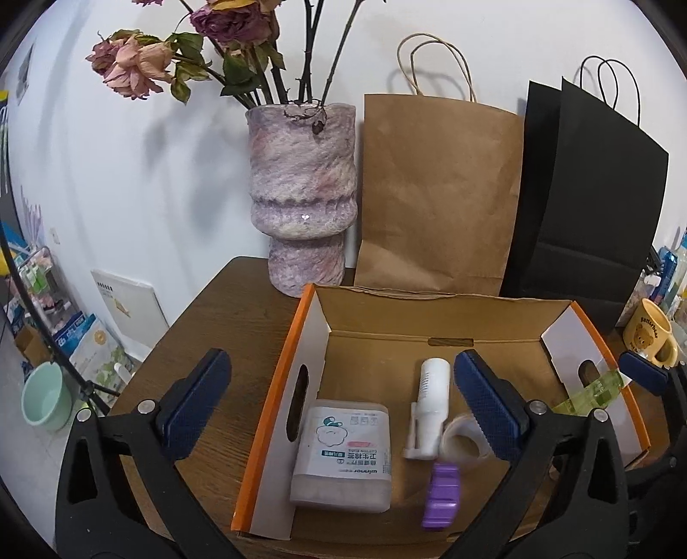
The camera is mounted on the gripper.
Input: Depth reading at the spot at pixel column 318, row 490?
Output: 12.0 centimetres
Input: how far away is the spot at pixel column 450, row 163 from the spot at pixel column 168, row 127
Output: 46.8 centimetres
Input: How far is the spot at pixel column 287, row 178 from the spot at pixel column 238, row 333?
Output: 18.1 centimetres
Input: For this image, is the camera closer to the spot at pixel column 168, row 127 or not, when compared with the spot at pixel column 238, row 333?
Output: no
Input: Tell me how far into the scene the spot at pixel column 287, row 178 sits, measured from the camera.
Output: 24.5 centimetres
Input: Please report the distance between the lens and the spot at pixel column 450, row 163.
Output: 26.5 centimetres
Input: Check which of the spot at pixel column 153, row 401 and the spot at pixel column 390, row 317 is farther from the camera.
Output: the spot at pixel column 390, row 317
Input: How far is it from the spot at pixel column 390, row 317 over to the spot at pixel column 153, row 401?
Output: 23.6 centimetres
